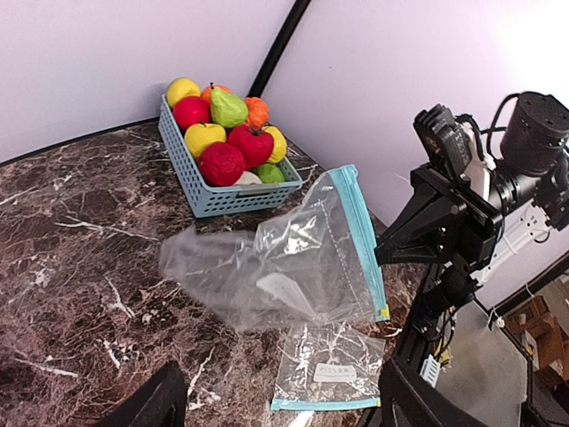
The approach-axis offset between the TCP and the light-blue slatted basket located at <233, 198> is 41.8cm.
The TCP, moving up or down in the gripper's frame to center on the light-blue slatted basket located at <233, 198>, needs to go 9.7cm down.
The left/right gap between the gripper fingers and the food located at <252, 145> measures 4.5cm left.
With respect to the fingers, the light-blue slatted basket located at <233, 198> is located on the left.
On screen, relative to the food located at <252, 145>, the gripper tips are lower.
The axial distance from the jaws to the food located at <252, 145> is 43.6cm.
